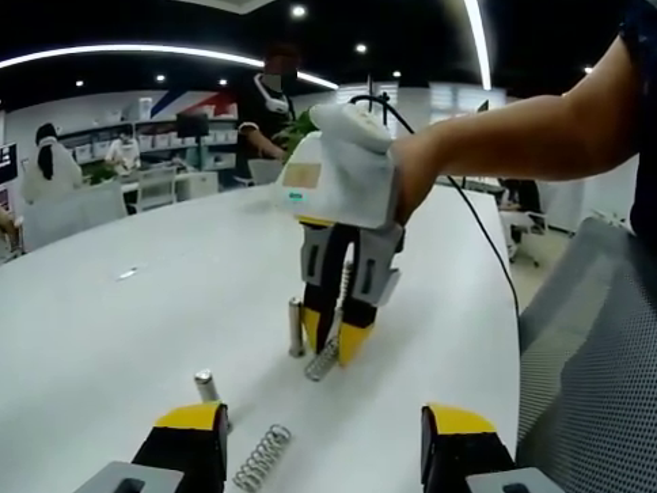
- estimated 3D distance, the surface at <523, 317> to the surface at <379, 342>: 8.4 inches
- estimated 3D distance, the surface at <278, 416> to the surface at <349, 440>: 2.2 inches
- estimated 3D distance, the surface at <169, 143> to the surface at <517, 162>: 198.4 inches
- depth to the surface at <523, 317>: 12.3 inches
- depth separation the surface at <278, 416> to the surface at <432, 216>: 26.5 inches
